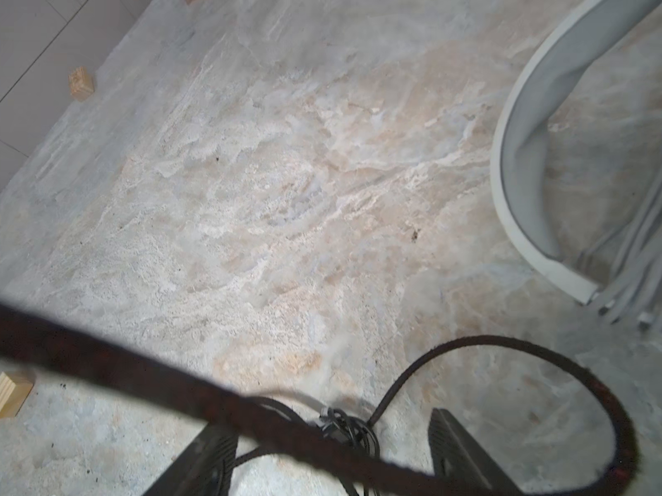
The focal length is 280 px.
Query: Looking at this photo, what's the depth of the wooden block seen at (x=10, y=391)? Round it.
Result: ~26cm.
Query: In image terms, is the wooden block seen at (x=10, y=391) left of the end effector?
Result: Yes.
